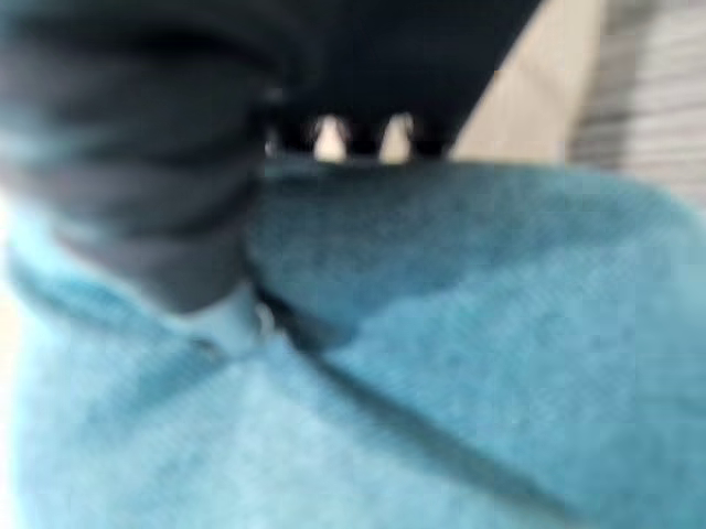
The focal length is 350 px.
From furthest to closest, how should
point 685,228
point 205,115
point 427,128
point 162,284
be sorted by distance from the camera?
point 685,228 > point 427,128 > point 162,284 > point 205,115

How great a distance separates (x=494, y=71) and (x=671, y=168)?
405 mm

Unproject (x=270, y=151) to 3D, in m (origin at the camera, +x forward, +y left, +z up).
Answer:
(0.111, 0.021, 0.041)

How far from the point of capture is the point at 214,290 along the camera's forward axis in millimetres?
79

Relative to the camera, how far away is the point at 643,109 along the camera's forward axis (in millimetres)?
375

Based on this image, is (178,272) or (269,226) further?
(269,226)

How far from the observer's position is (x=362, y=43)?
6.3 centimetres

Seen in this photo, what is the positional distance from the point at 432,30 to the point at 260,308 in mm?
82

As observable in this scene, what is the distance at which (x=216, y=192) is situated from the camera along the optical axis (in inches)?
2.38

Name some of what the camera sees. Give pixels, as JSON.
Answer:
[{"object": "cushion", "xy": [495, 364]}, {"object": "dark hand cover", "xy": [143, 197]}]

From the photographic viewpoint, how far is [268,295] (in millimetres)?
107

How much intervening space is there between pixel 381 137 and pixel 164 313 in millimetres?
82

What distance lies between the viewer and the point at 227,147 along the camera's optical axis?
2.25 inches

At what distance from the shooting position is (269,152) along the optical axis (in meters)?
0.111

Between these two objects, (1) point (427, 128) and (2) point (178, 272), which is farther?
(1) point (427, 128)

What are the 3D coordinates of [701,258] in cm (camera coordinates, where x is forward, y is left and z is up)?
(12.3, -13.0, 0.8)

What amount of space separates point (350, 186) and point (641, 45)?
0.507m

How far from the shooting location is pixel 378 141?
0.110 metres
